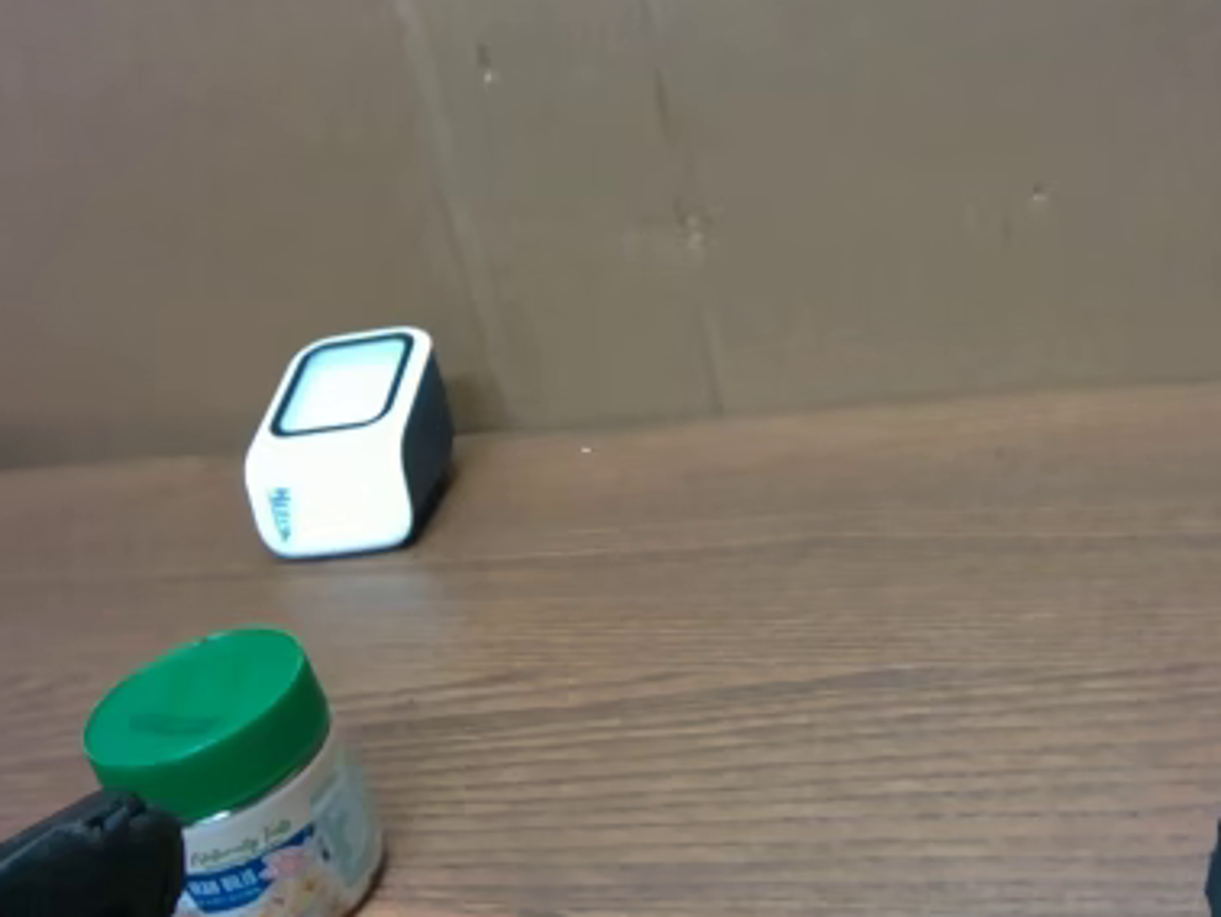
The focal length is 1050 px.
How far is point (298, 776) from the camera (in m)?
0.31
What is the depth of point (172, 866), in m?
0.10
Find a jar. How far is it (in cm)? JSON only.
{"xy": [211, 737], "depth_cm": 29.5}
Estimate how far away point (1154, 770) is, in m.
0.34
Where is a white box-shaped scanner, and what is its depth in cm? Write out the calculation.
Position in the image: (347, 466)
Edges: (249, 454), (452, 431)
Apparent size = sqrt((452 - 249)^2 + (454 - 431)^2) = 204 px
Real size ≈ 11.2 cm
Distance = focal length * real size / apparent size = 1050 * 11.2 / 204 = 57.6 cm
